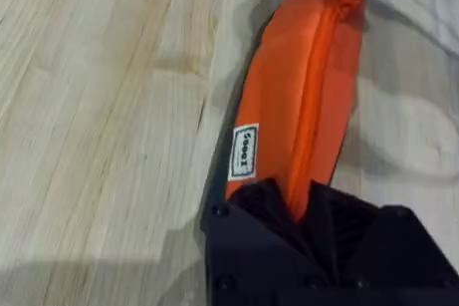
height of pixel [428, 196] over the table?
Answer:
0.0 cm.
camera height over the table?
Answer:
24.9 cm.
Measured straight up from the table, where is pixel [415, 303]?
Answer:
18.0 cm.
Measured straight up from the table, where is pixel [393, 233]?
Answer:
15.9 cm.
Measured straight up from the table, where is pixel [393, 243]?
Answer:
16.1 cm.
